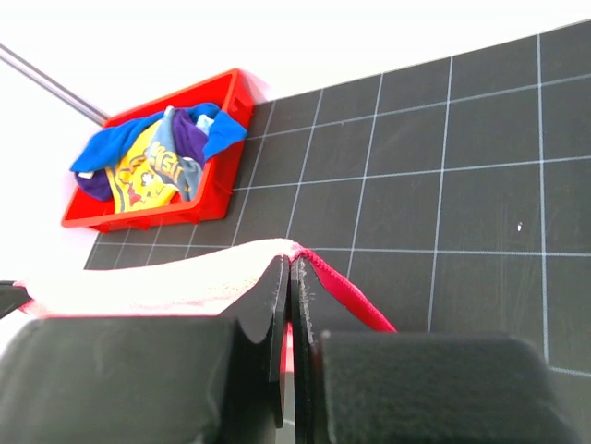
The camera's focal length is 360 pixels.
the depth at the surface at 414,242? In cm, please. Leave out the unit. 43.4
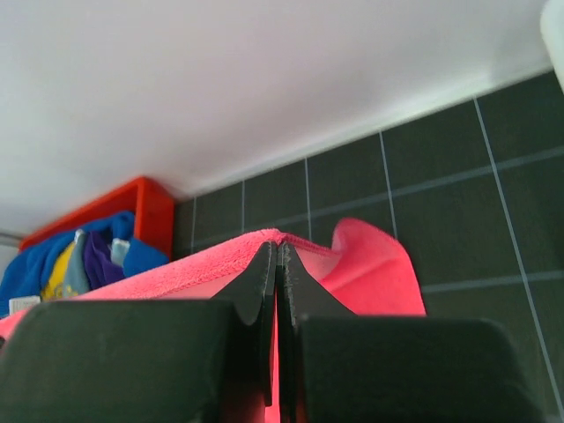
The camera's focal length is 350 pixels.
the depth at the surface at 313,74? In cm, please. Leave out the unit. 35.8
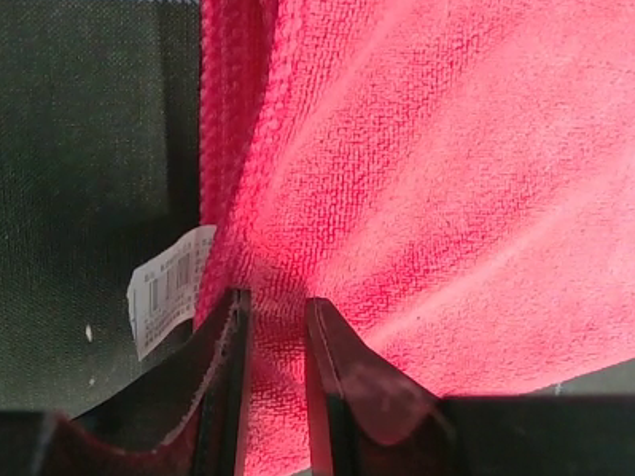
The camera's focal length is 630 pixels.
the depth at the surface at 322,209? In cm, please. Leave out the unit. 14.2
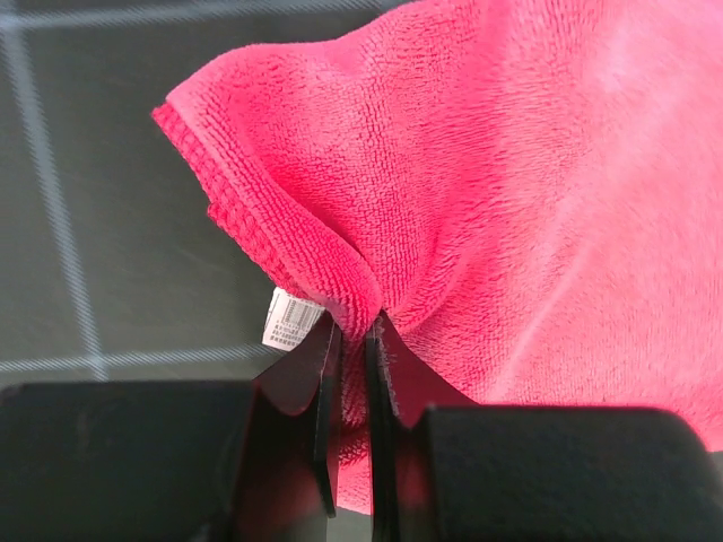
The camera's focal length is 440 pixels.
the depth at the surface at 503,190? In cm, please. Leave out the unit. 12.7
